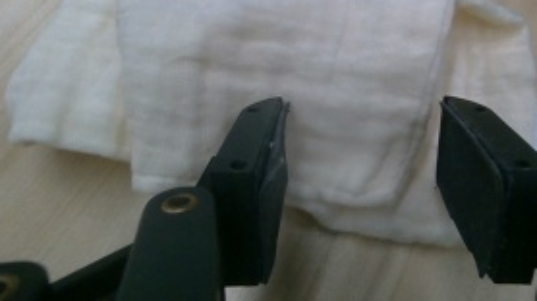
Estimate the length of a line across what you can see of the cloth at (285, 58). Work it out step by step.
Actual size ~ 15.9 cm
Endpoints: (26, 58), (532, 58)
Apparent size = 532 - 26 = 506 px
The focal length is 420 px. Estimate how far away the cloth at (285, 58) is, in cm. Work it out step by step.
Distance = focal length * actual size / apparent size = 420 * 15.9 / 506 = 13.2 cm
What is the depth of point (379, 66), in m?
0.123
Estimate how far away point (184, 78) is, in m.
0.108
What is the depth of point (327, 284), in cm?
11.0
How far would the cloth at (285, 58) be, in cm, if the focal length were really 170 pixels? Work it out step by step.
Distance = focal length * actual size / apparent size = 170 * 15.9 / 506 = 5.3 cm
